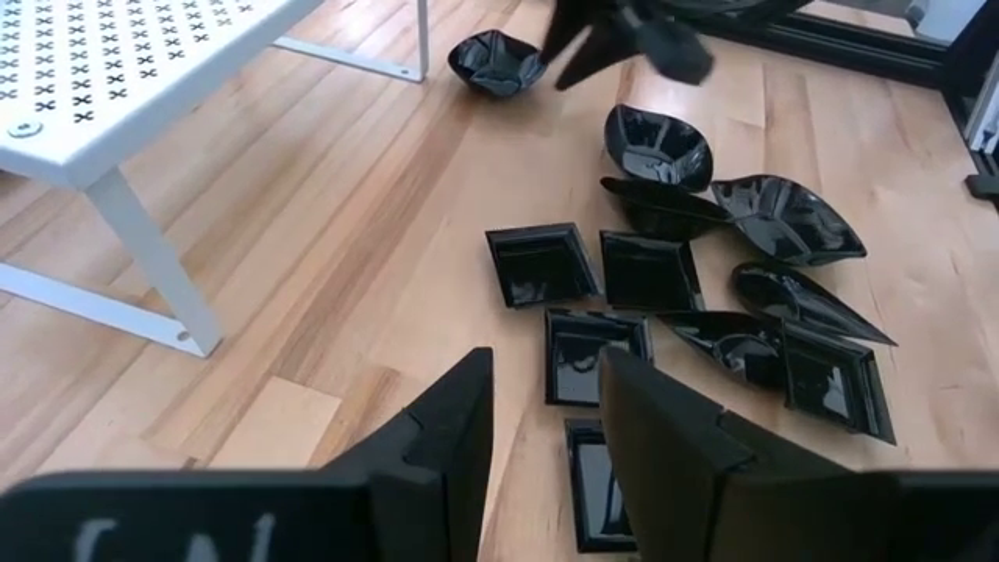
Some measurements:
**What's the fingertip-to-target distance if the target is the square black plate at pixel <650, 272>, in cm? No need to be exact. Leave out the unit.**
24

**What is the depth gap between the gripper fingertips and the dark plate at pixel <539, 255>, along the approach direction only, in cm? No need to be exact. Leave out the unit.**
22

